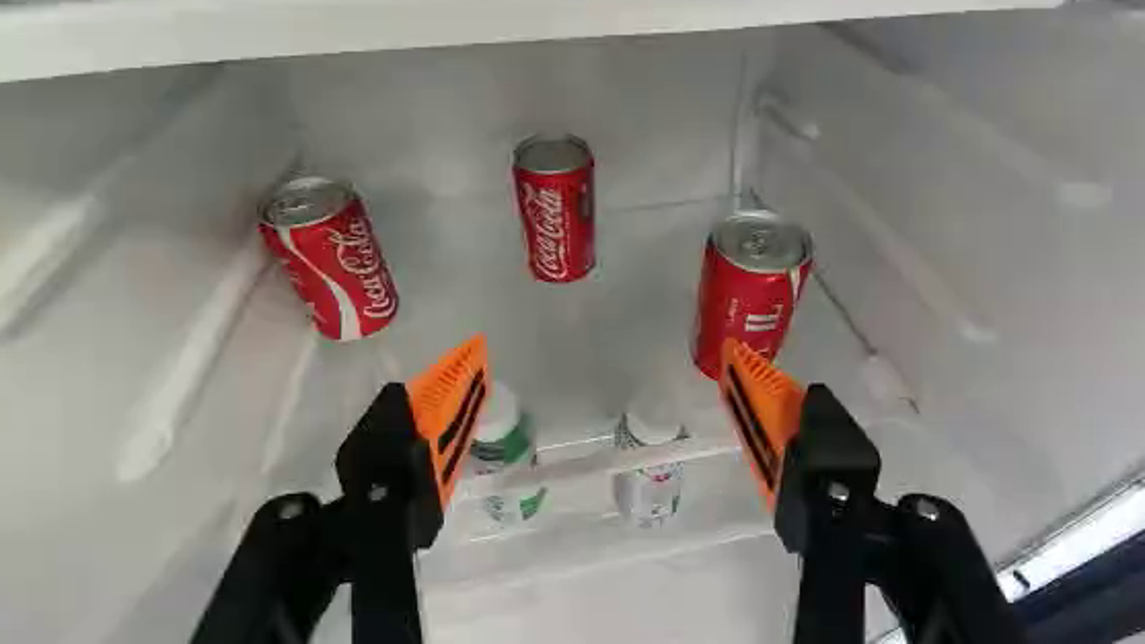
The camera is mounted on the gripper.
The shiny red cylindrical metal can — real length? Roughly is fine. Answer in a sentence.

Tip to tip, the shiny red cylindrical metal can measures about 110 millimeters.

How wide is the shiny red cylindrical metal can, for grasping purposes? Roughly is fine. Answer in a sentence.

The span of the shiny red cylindrical metal can from edge to edge is 54 millimeters.

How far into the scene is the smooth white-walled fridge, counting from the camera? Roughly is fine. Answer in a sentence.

The distance from the camera to the smooth white-walled fridge is 226 millimeters.

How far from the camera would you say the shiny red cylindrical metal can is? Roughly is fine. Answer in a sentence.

The estimated depth of the shiny red cylindrical metal can from the camera is 342 millimeters.

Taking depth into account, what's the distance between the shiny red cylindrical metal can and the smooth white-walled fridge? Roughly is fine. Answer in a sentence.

The segment joining the shiny red cylindrical metal can and the smooth white-walled fridge has a length of 248 millimeters.

